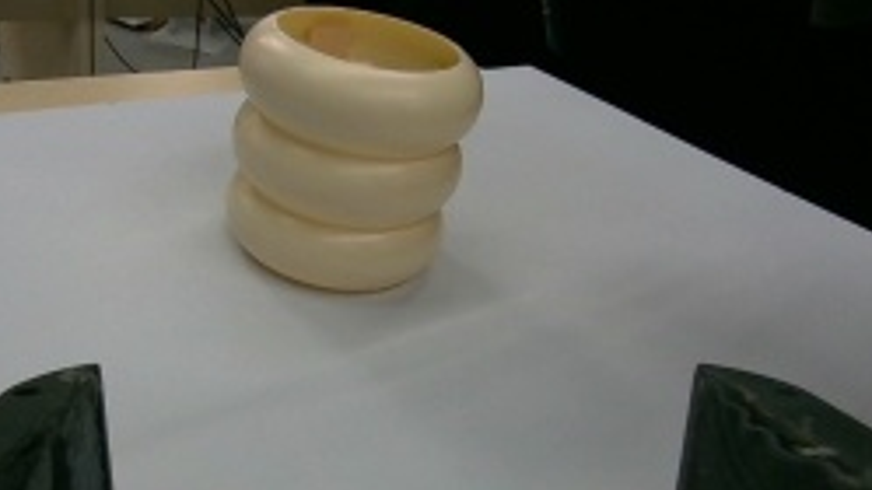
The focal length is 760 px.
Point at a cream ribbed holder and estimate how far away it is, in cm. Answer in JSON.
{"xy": [358, 113], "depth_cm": 28.4}
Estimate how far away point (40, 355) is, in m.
0.278
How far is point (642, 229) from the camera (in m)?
0.453
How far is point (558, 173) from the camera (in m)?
0.500
